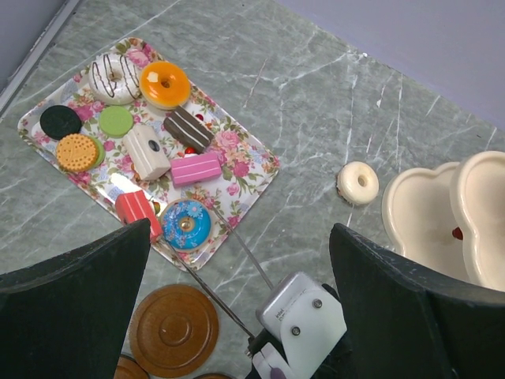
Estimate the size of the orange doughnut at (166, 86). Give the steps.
Physical size ≈ 6.7 cm
Opposite edges: (153, 62), (175, 106)
Size in pixels = √((175 - 153)² + (106 - 62)²) = 49 px
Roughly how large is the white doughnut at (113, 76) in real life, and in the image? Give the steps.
Physical size ≈ 6.8 cm
Opposite edges: (114, 54), (114, 104)
Size in pixels = 104 - 54 = 50 px
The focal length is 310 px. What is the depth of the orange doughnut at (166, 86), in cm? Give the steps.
Distance from the camera = focal length × physical size / size in pixels = 310 × 6.7 / 49 = 42.4 cm
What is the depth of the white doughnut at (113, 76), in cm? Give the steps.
Distance from the camera = focal length × physical size / size in pixels = 310 × 6.8 / 50 = 42.2 cm
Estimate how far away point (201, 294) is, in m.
0.402
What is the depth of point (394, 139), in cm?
55.8
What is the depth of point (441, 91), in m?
0.612
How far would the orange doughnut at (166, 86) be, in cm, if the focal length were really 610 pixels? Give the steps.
Distance from the camera = focal length × physical size / size in pixels = 610 × 6.7 / 49 = 83.4 cm
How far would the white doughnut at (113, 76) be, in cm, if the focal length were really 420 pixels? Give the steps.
Distance from the camera = focal length × physical size / size in pixels = 420 × 6.8 / 50 = 57.1 cm
